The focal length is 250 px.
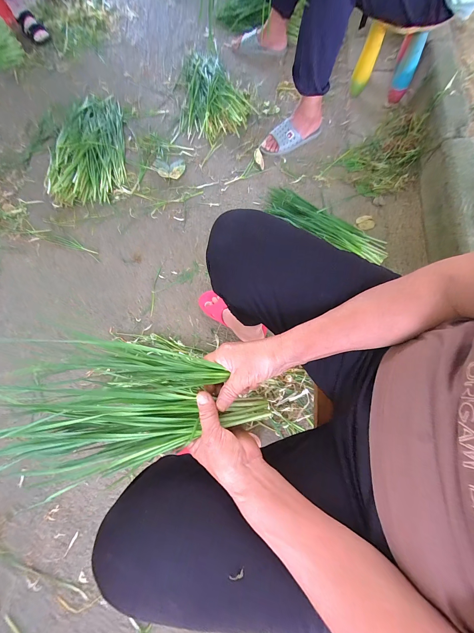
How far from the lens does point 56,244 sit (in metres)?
0.904

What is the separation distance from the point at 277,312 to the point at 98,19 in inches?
64.89

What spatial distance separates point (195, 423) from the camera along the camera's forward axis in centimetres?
32.0

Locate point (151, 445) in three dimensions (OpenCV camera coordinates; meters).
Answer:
(-0.105, 0.159, 0.308)

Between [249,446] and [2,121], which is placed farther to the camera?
[2,121]

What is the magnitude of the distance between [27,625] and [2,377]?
620mm

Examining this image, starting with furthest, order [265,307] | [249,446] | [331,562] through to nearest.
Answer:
[265,307] → [249,446] → [331,562]

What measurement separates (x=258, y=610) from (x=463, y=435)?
0.822 ft

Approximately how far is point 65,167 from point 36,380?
2.481 ft

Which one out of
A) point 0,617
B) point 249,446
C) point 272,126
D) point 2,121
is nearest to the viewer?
point 249,446

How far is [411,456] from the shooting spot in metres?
0.234

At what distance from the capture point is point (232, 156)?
961 millimetres

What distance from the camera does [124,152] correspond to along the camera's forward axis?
0.989 meters

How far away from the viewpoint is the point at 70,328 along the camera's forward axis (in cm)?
83.1

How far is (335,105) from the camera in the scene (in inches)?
34.72

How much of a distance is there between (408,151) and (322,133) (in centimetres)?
28.7

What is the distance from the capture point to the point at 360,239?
0.806m

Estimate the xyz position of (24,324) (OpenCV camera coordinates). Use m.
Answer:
(-0.708, 0.027, 0.839)

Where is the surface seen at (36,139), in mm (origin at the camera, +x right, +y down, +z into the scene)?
(-809, -711, 1013)

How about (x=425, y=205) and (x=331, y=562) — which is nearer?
(x=331, y=562)

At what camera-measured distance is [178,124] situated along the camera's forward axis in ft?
3.210

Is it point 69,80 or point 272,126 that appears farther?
point 69,80

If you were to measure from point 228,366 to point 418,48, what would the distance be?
1.090 meters
